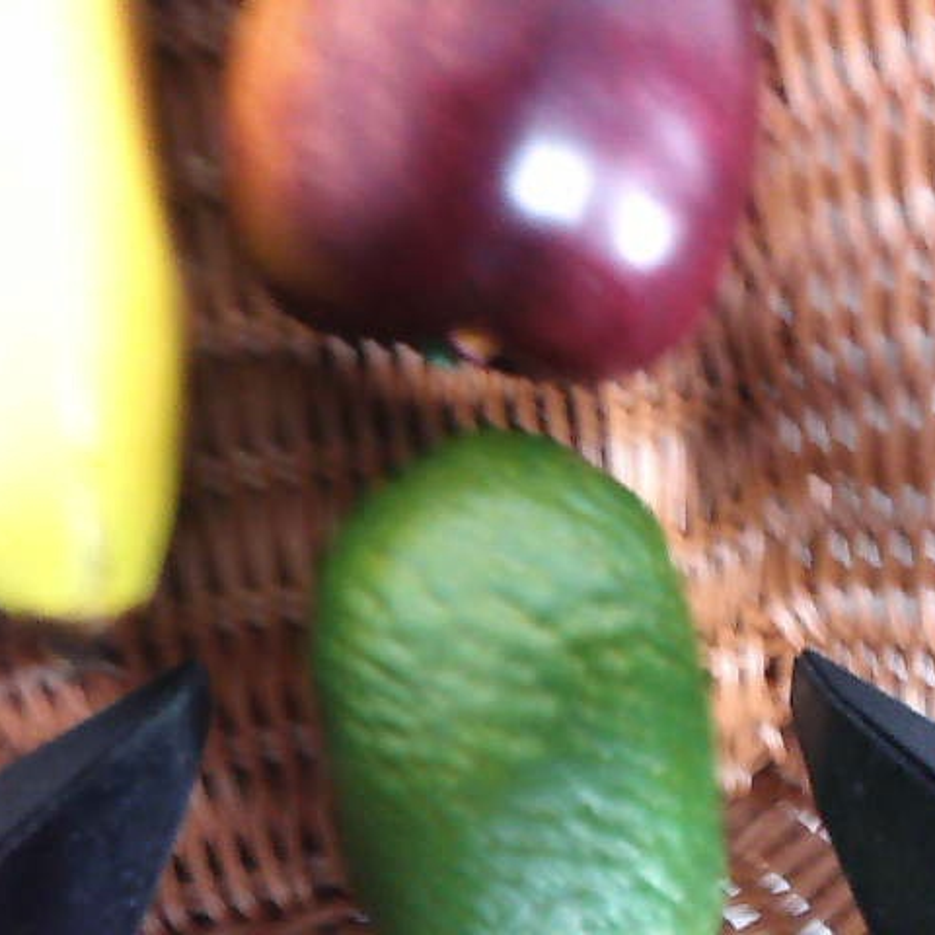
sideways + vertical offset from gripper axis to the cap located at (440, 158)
I can't find the cap in this picture.
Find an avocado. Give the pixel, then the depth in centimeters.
(519, 723), 10.3 centimetres
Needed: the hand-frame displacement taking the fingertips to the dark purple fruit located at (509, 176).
0.0 centimetres left, 6.7 centimetres up, 0.7 centimetres back
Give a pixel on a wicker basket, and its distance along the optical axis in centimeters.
(879, 390), 13.5 centimetres
